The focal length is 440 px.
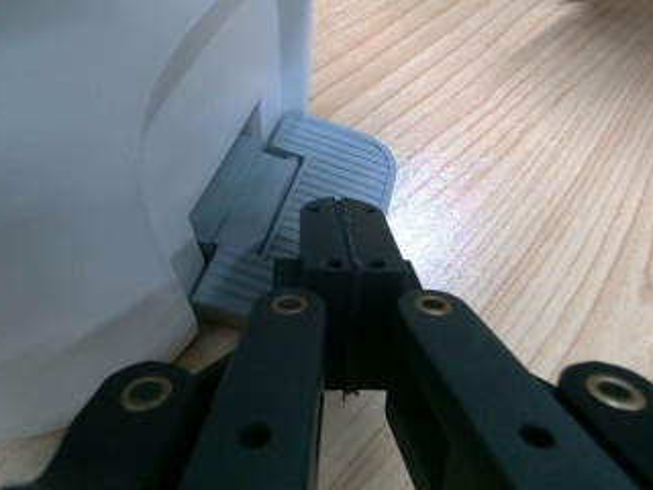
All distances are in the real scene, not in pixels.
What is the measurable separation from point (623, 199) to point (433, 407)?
11.7 centimetres

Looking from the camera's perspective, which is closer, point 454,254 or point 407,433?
point 407,433

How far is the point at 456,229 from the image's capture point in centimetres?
13.4

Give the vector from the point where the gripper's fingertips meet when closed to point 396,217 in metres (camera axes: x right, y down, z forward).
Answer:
(0.021, -0.004, 0.028)

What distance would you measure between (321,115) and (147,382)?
0.392ft

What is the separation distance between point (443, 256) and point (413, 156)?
3.9cm

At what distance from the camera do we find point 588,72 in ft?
0.571

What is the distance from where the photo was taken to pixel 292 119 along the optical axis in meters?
0.134

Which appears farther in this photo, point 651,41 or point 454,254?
point 651,41

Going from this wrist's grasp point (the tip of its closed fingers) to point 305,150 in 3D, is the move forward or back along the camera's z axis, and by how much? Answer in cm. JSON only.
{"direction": "forward", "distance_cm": 2.2}

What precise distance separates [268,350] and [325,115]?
0.113 metres

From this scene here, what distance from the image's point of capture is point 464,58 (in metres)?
0.178

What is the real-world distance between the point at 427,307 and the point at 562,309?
64mm

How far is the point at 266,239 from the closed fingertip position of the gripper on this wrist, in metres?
0.019

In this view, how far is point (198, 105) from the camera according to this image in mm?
83

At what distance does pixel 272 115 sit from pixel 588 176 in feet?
0.338

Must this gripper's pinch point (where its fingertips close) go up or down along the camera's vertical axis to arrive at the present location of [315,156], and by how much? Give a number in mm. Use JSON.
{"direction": "up", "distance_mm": 21}

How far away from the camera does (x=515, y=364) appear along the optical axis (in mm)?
63

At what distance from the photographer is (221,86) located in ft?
0.296

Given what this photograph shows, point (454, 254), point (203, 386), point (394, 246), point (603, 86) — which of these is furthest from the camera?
point (603, 86)

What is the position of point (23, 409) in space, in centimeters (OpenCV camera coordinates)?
(-6.0, 3.3, 8.5)

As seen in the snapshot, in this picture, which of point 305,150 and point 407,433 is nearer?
point 407,433

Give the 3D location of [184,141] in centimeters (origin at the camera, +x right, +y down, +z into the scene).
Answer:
(-2.7, -1.9, 8.2)

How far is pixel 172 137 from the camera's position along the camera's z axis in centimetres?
7.6

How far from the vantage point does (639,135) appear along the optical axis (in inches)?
6.15

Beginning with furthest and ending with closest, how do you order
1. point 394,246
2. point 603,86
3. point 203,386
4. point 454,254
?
point 603,86 → point 454,254 → point 394,246 → point 203,386

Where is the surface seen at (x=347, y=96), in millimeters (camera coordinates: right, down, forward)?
(8, -55, 164)
